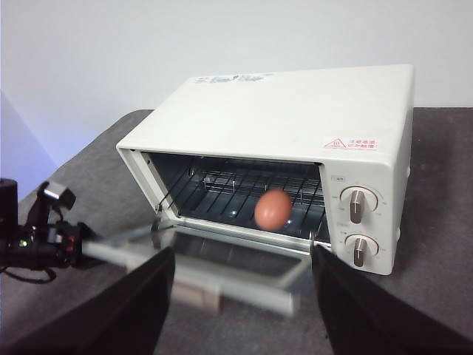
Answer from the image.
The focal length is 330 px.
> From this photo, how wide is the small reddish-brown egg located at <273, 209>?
0.050 m.
